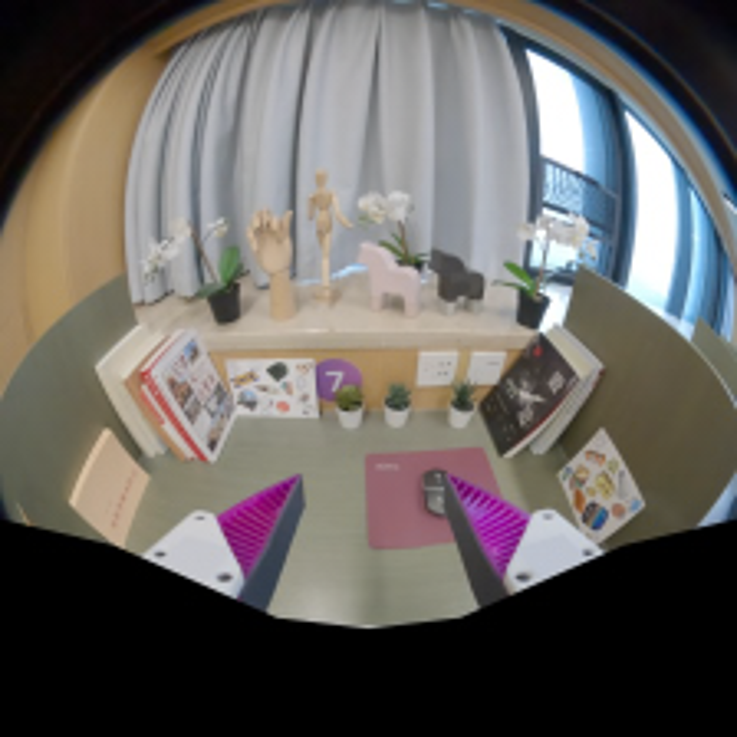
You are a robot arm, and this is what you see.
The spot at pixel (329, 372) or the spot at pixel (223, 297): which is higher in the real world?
the spot at pixel (223, 297)
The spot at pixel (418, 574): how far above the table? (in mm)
0 mm
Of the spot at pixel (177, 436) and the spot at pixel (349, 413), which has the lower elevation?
the spot at pixel (349, 413)
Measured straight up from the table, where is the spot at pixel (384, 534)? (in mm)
0 mm
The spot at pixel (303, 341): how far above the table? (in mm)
194 mm
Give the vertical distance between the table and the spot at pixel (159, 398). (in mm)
182 mm
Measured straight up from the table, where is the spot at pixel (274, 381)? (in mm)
98 mm
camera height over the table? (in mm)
480 mm
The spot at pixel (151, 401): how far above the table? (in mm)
171 mm
